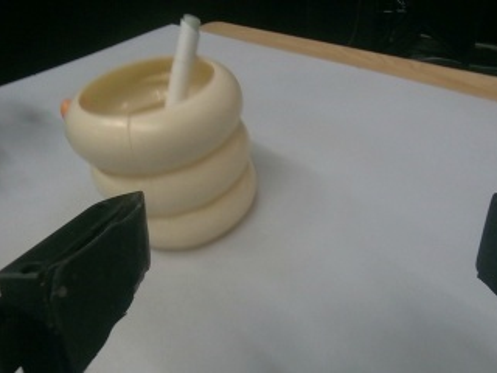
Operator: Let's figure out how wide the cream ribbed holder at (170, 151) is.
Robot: 9.0 centimeters
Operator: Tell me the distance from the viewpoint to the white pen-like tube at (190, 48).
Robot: 21.7 centimeters
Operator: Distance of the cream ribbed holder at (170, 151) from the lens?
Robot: 17.1 centimeters
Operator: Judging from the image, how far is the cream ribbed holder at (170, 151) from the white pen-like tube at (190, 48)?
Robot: 8.5 centimeters
